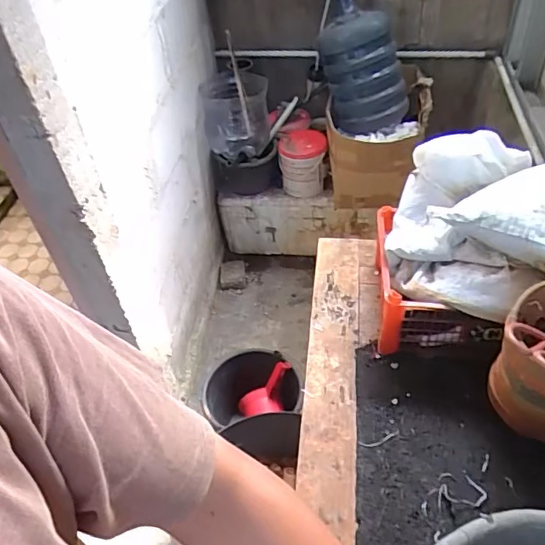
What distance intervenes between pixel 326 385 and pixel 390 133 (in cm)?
104.0

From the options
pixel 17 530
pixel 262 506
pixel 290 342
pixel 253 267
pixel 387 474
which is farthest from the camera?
pixel 253 267

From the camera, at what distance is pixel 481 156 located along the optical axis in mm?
867

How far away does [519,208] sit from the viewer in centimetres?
74.0

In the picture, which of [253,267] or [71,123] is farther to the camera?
[253,267]

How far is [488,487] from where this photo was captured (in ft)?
2.446

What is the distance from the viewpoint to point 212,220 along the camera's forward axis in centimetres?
186.4

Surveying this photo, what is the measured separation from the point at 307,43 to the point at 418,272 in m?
1.017

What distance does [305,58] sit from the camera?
5.200 ft

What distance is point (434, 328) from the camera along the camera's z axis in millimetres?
859

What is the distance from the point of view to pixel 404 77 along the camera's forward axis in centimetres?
157.8

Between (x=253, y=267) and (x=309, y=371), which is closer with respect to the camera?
(x=309, y=371)

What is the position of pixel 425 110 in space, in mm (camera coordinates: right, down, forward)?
(476, -504, 1540)

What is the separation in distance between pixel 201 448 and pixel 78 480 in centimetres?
9.5

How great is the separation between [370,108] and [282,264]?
71.7 cm

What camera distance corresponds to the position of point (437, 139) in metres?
0.868

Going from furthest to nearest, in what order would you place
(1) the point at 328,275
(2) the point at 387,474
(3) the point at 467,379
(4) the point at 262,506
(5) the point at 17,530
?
1. (1) the point at 328,275
2. (3) the point at 467,379
3. (2) the point at 387,474
4. (4) the point at 262,506
5. (5) the point at 17,530

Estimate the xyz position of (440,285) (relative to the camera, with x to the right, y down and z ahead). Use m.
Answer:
(0.278, 0.021, 0.822)

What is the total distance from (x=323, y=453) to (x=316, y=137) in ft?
4.027

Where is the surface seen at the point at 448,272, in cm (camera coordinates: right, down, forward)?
(29.2, 0.1, 82.7)

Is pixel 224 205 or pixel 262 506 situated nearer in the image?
pixel 262 506

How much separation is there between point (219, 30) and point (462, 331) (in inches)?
49.37

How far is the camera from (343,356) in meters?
0.919
